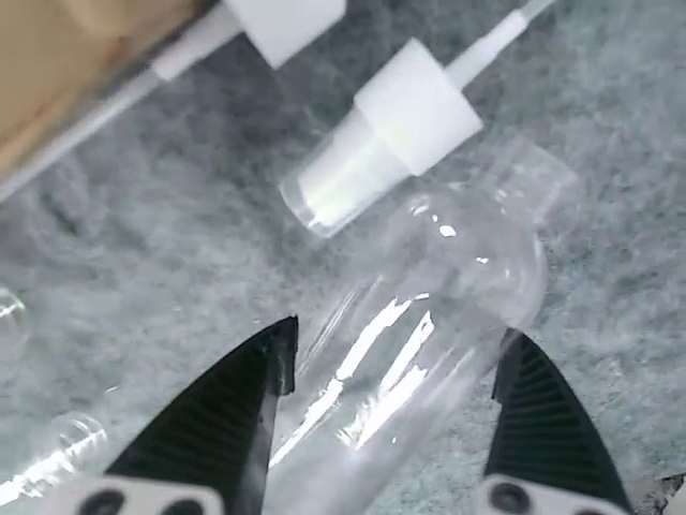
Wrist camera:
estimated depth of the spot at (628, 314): 16.1 centimeters
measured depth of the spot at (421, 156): 10.9 centimeters
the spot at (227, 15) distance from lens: 10.6 centimeters
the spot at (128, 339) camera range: 14.5 centimeters
